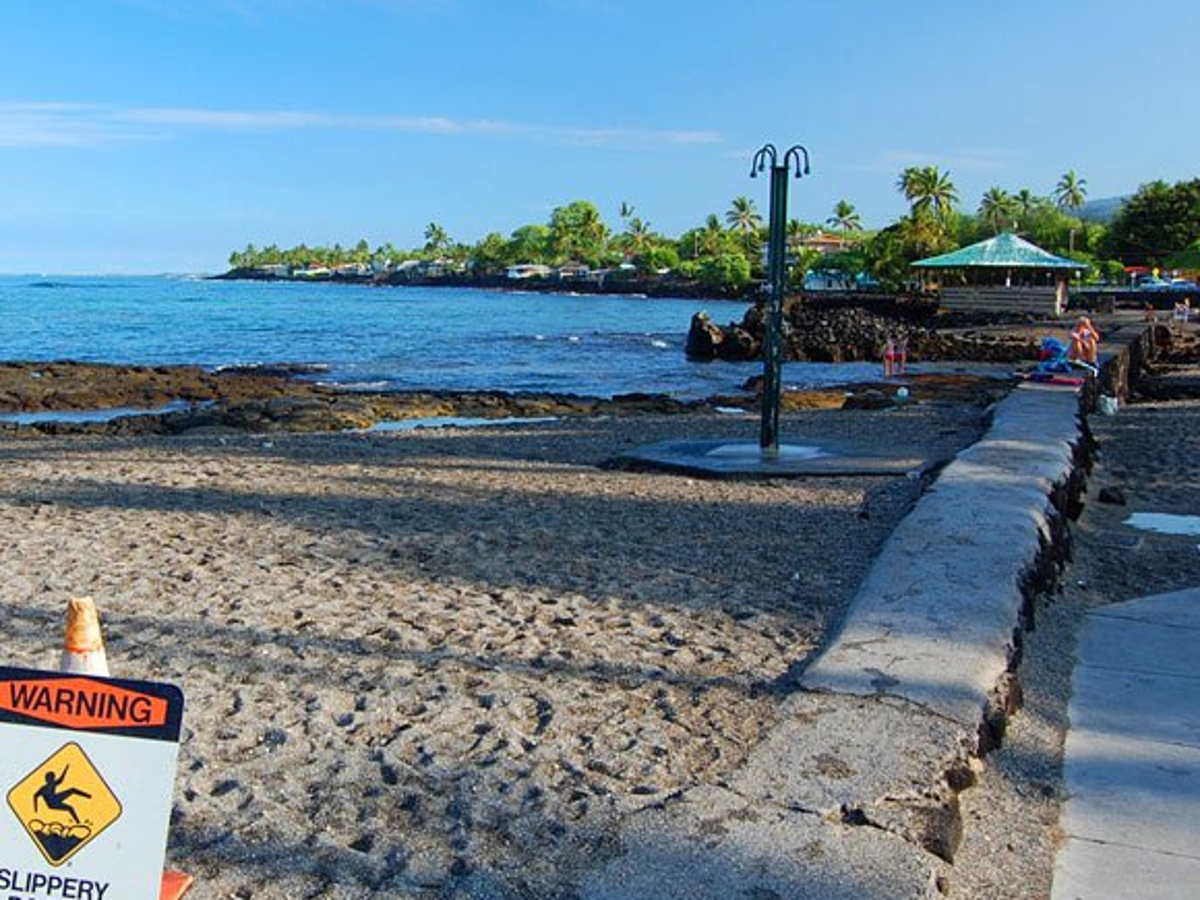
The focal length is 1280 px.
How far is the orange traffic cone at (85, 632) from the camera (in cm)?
335.2
